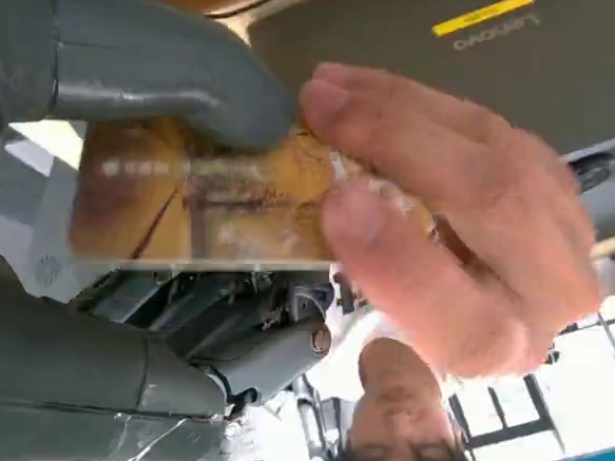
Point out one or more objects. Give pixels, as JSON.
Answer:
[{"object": "brown-gold card", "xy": [199, 203]}]

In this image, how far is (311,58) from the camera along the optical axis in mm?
386

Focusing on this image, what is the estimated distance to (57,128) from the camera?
18.95 inches

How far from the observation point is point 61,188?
1.50m

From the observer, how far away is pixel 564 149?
0.957 ft
